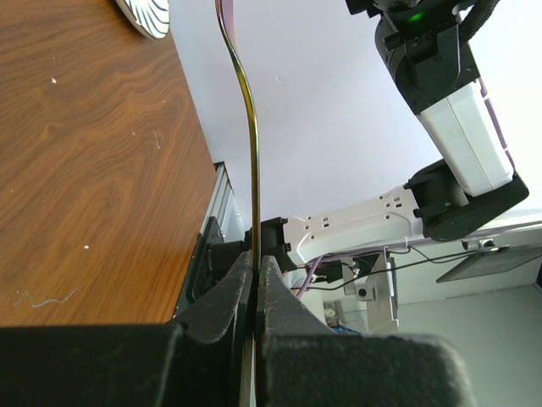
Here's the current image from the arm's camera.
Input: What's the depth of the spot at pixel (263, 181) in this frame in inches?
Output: Around 31.8 in
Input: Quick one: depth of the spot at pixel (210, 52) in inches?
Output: Around 25.3 in
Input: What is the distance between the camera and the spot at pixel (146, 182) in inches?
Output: Around 15.8 in
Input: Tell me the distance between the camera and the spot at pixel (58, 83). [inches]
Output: Around 10.9 in
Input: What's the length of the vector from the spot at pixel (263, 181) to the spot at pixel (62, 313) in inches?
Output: Around 23.5 in
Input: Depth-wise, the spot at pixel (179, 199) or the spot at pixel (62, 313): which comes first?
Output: The spot at pixel (62, 313)
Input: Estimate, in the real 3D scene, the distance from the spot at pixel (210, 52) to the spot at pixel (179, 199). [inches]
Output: Around 12.7 in
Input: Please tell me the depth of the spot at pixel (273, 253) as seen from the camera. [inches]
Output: Around 19.7 in
